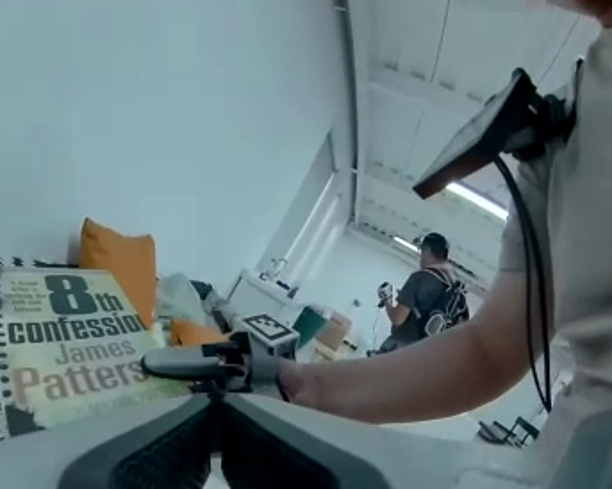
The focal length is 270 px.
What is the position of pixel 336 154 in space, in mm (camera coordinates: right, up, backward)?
(396, 1102, -3353)

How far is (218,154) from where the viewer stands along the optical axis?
47.25 inches

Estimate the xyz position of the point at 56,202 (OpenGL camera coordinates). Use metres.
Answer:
(-0.696, 0.140, -0.553)

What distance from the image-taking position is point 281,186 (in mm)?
2058

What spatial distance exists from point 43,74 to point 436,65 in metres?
2.414

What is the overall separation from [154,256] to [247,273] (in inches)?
46.72

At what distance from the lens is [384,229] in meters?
5.655

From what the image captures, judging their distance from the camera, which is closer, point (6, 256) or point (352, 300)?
point (6, 256)

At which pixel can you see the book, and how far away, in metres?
[74,338], 0.188 metres

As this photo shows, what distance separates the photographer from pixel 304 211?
3.323 meters

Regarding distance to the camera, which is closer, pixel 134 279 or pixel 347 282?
pixel 134 279

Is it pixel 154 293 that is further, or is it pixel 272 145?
pixel 272 145

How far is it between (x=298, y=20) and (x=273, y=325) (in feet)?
5.502

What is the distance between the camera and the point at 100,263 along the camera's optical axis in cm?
60.1

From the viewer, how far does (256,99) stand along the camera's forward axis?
1.287m

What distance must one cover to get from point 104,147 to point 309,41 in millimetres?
1443

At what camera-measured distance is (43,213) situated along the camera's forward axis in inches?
20.63

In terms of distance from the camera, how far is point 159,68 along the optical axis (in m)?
0.717
